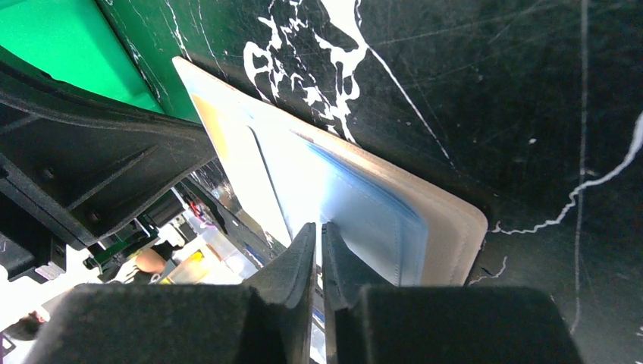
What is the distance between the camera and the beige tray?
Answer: 8.2 centimeters
